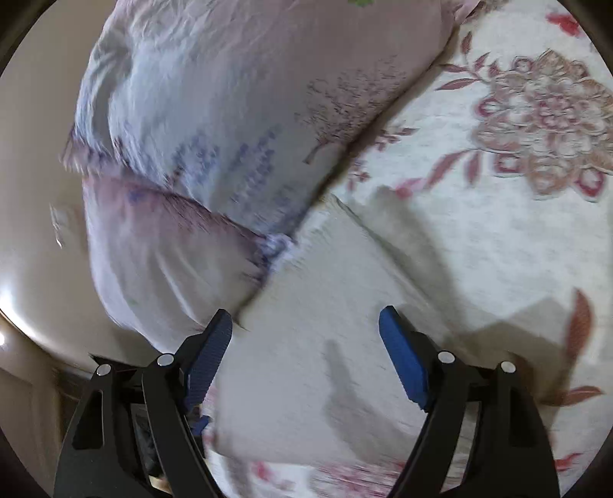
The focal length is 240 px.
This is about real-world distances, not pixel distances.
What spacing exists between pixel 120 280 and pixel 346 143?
400 millimetres

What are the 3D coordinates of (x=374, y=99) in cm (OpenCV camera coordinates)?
(6.3, -14.1, 18.0)

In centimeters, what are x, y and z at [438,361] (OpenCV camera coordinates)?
(4.7, 4.0, 7.0)

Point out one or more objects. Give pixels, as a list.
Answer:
- floral bedspread [517, 192]

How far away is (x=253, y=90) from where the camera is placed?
15.6 cm

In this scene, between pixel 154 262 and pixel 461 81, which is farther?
pixel 154 262

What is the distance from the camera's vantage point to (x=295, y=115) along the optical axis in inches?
7.25

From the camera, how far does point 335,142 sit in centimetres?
21.7

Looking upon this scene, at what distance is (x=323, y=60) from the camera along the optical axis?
144 mm

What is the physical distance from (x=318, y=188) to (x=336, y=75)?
127mm

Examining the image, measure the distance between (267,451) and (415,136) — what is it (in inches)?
15.05

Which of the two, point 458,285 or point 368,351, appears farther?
point 368,351

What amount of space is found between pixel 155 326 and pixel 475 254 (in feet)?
1.685

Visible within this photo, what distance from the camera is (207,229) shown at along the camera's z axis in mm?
295

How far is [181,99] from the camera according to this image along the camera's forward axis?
0.147 metres

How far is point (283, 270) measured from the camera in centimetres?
28.6

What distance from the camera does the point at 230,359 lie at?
388 mm
